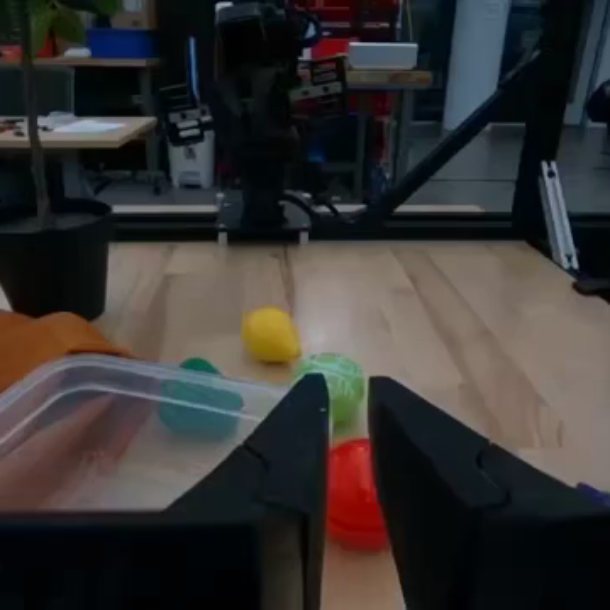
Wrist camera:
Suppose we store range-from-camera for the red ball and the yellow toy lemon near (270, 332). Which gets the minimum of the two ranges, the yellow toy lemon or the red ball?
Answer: the red ball
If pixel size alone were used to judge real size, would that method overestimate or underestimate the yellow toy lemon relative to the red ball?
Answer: underestimate
